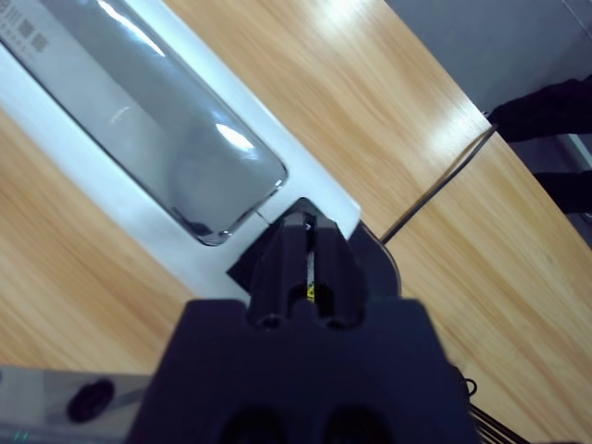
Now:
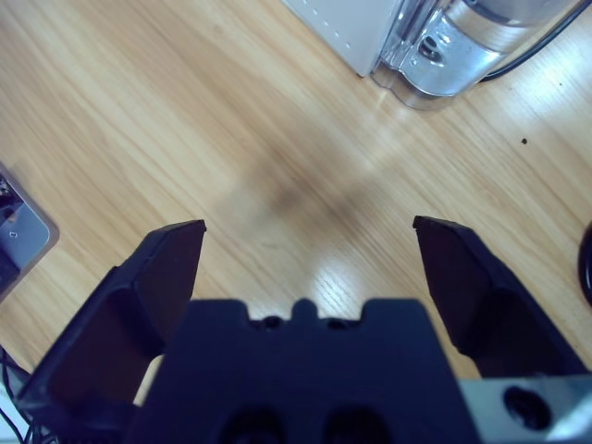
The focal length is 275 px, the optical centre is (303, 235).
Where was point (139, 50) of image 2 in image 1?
[64, 276]
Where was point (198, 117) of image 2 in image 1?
[115, 327]
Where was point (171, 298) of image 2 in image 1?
on the gripper
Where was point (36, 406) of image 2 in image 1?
on the gripper
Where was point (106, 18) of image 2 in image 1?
[35, 249]
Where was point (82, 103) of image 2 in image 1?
[19, 319]
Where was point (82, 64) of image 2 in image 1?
[16, 287]
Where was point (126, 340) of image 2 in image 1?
on the gripper
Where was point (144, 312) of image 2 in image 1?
on the gripper
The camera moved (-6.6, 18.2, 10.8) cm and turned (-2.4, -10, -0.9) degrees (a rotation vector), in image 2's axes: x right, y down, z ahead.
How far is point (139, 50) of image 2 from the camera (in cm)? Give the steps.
Match in image 1: (64, 276)
Lens distortion: small
With the camera's turn undone = (64, 276) rotated by (2.4, 10, 0.9) degrees = (138, 257)
Parallax in y = 257 - 50 = 207 px
Pixels from centre = 257 - 235 = 22 px
Depth = (focal length × move down - pixels from centre × move ahead) / parallax = (275 × 18.2 - 22 × 10.8) / 207 = (5005 - 237.6) / 207 = 4767.4 / 207 = 23.0 cm
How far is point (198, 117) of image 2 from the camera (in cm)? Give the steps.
Match in image 1: (115, 327)
Lens distortion: small
With the camera's turn undone = (115, 327) rotated by (2.4, 10, 0.9) degrees = (179, 304)
Parallax in y = 304 - 117 = 187 px
Pixels from centre = 304 - 235 = 69 px
Depth = (focal length × move down - pixels from centre × move ahead) / parallax = (275 × 18.2 - 69 × 10.8) / 187 = (5005 - 745.2) / 187 = 4259.8 / 187 = 22.8 cm
